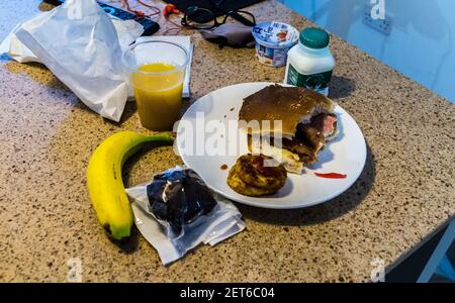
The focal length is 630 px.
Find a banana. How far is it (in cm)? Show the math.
Position in the image: (113, 182)
Endpoints: (108, 233), (124, 131)
Apparent size = sqrt((124 - 108)**2 + (233 - 131)**2) = 103 px
Actual size ~ 12.9 cm
Depth = focal length * actual size / apparent size = 630 * 12.9 / 103 = 78.9 cm
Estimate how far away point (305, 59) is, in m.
0.91
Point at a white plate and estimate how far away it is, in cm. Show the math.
Position in the image: (295, 185)
Endpoints: (178, 128), (358, 177)
Apparent size = sqrt((358 - 178)**2 + (177 - 128)**2) = 187 px
Actual size ~ 24.9 cm
Depth = focal length * actual size / apparent size = 630 * 24.9 / 187 = 83.9 cm
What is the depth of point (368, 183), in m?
0.85
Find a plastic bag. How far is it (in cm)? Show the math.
Position in the image: (182, 213)
Endpoints: (132, 202), (244, 227)
Apparent size = sqrt((244 - 132)**2 + (227 - 202)**2) = 115 px
Actual size ~ 13.7 cm
Depth = focal length * actual size / apparent size = 630 * 13.7 / 115 = 75.1 cm
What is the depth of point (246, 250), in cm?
75.7
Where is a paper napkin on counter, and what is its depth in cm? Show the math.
Position in the image: (192, 231)
Endpoints: (135, 224), (244, 228)
Apparent size = sqrt((244 - 135)**2 + (228 - 224)**2) = 109 px
Actual size ~ 13.1 cm
Depth = focal length * actual size / apparent size = 630 * 13.1 / 109 = 75.7 cm
